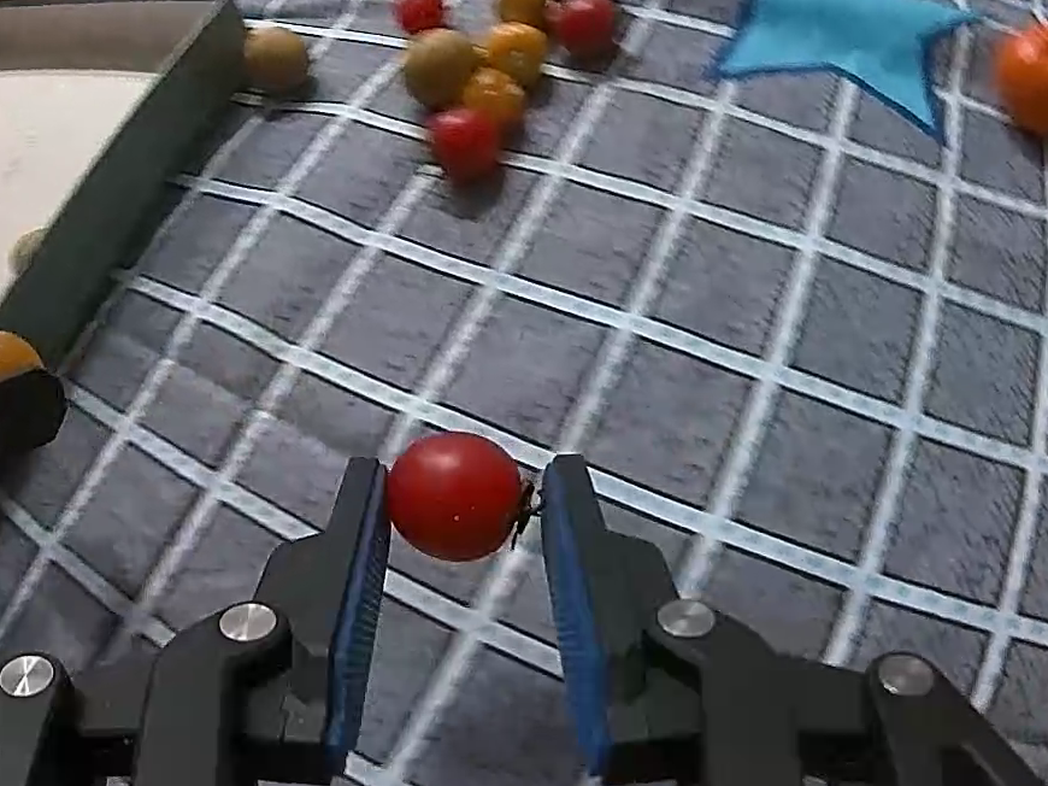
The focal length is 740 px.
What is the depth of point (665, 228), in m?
0.20
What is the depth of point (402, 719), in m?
0.15
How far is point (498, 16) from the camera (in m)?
0.26
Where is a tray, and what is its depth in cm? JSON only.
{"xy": [143, 148], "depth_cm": 24.1}
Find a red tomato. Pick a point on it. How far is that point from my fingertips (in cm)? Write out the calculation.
Where the fingertips would meet: pixel (466, 499), depth ≈ 12.9 cm
Red tomato: pixel (453, 494), depth ≈ 11.1 cm
Ahead = object depth - fingertip depth = 11.1 - 12.9 = -1.8 cm
Right of the fingertips ≈ -0.2 cm
Down from the fingertips ≈ -0.6 cm
Distance = √(ahead² + right² + down²) = √((-1.8)² + (-0.2)² + (-0.6)²) = 1.9 cm
